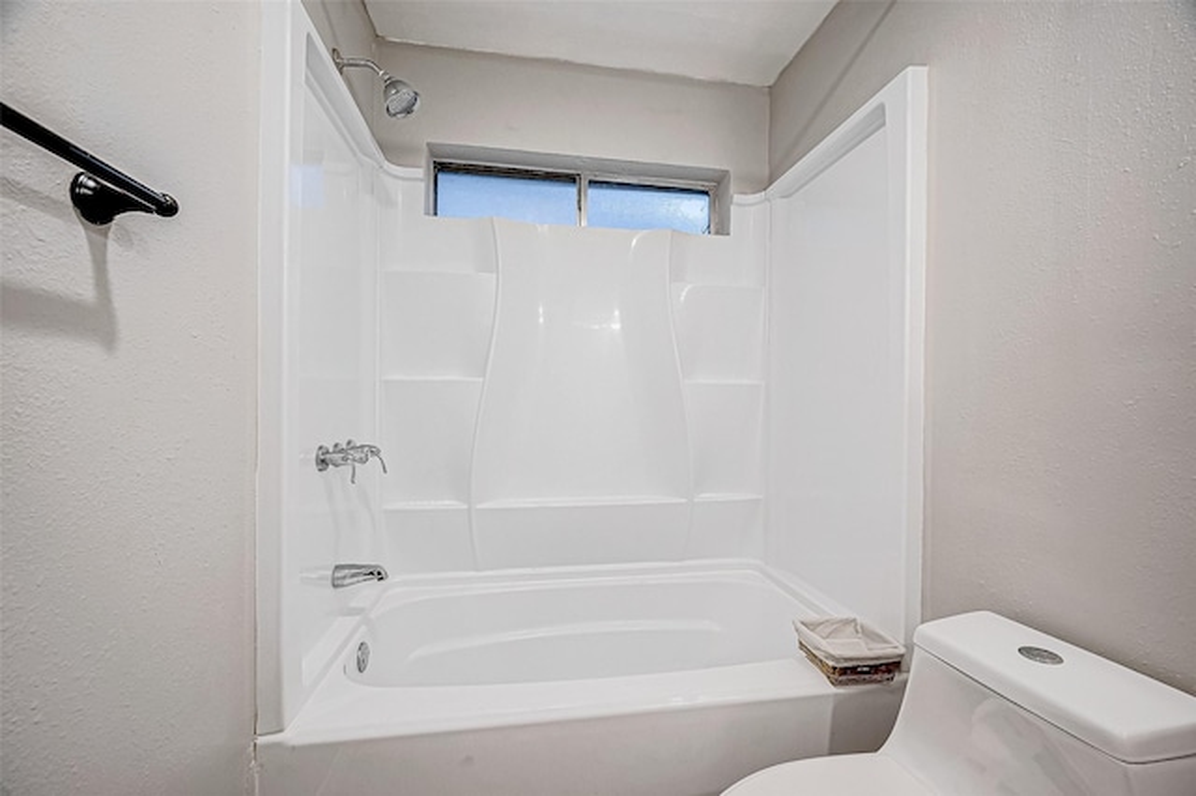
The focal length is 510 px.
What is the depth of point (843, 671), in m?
1.284
